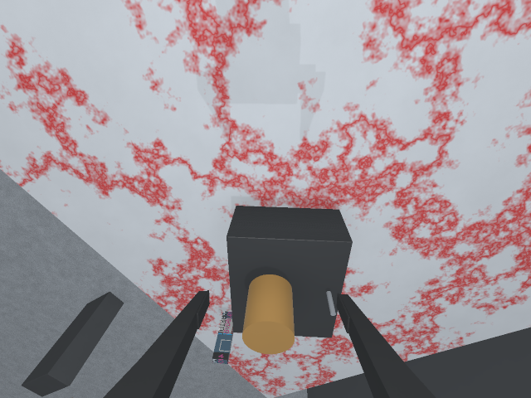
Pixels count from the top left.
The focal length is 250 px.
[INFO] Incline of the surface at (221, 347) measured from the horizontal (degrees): 90 degrees
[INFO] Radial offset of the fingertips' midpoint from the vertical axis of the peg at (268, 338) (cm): 12 centimetres
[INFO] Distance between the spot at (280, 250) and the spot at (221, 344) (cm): 19 centimetres
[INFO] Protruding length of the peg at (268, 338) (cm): 6 centimetres
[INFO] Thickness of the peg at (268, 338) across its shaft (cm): 5 centimetres
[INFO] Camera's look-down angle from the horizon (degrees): 62 degrees
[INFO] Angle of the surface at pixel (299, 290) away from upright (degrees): 90 degrees
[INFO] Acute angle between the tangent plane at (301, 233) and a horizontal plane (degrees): 90 degrees
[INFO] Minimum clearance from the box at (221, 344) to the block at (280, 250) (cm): 4 centimetres
